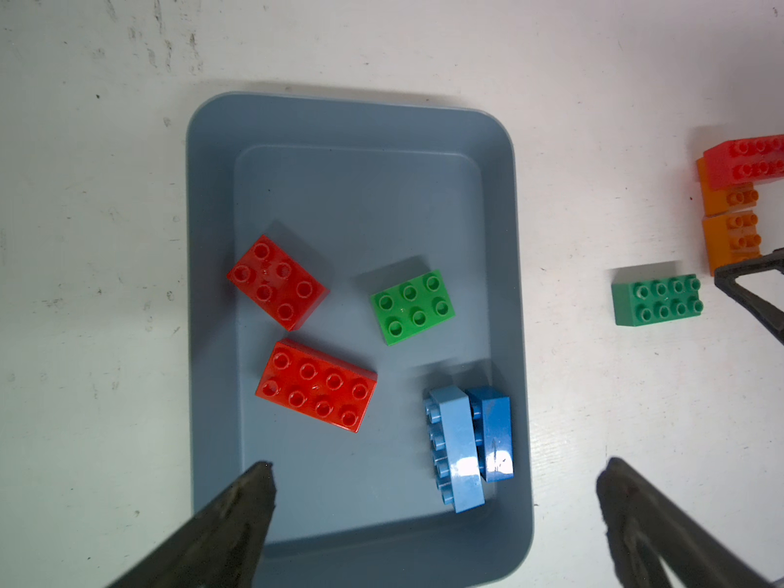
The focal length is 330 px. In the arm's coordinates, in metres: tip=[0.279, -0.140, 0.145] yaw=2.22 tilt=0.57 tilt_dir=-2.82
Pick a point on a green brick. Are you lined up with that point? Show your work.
Green brick: pixel (411, 307)
Where the gripper would land: (401, 380)
Error right in the picture: about 0.004 m
Error up in the picture: about 0.047 m
Picture right, in the arm's axes = (cos(yaw), sin(yaw)) = (cos(2.22), sin(2.22)) = (-0.605, 0.797)
Picture up, in the arm's axes = (-sin(yaw), cos(yaw)) = (-0.797, -0.605)
Move = error right * picture right + error up * picture up = 0.004 * (-0.605, 0.797) + 0.047 * (-0.797, -0.605) = (-0.040, -0.025) m
New position = tip + move = (0.279, -0.140) + (-0.040, -0.025) = (0.239, -0.165) m
Length of the move = sqrt((-0.040)^2 + (-0.025)^2) = 0.047 m
Lined up (within 0.02 m)? 0.047 >= 0.02, so no
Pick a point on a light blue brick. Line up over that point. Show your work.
Light blue brick: pixel (447, 403)
Where the gripper would land: (401, 380)
Error right in the picture: about 0.025 m
Error up in the picture: about -0.008 m
Picture right, in the arm's axes = (cos(yaw), sin(yaw)) = (cos(2.22), sin(2.22)) = (-0.605, 0.797)
Picture up, in the arm's axes = (-sin(yaw), cos(yaw)) = (-0.797, -0.605)
Move = error right * picture right + error up * picture up = 0.025 * (-0.605, 0.797) + (-0.008) * (-0.797, -0.605) = (-0.009, 0.025) m
New position = tip + move = (0.279, -0.140) + (-0.009, 0.025) = (0.270, -0.115) m
Length of the move = sqrt((-0.009)^2 + 0.025^2) = 0.027 m
Already lined up (within 0.02 m)? 0.027 >= 0.02, so no
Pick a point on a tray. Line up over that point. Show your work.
Tray: pixel (378, 188)
Where the gripper would land: (401, 380)
Error right in the picture: about -0.016 m
Error up in the picture: about 0.124 m
Picture right, in the arm's axes = (cos(yaw), sin(yaw)) = (cos(2.22), sin(2.22)) = (-0.605, 0.797)
Picture up, in the arm's axes = (-sin(yaw), cos(yaw)) = (-0.797, -0.605)
Move = error right * picture right + error up * picture up = -0.016 * (-0.605, 0.797) + 0.124 * (-0.797, -0.605) = (-0.089, -0.088) m
New position = tip + move = (0.279, -0.140) + (-0.089, -0.088) = (0.190, -0.228) m
Length of the move = sqrt((-0.089)^2 + (-0.088)^2) = 0.125 m
Already lined up (within 0.02 m)? 0.125 >= 0.02, so no
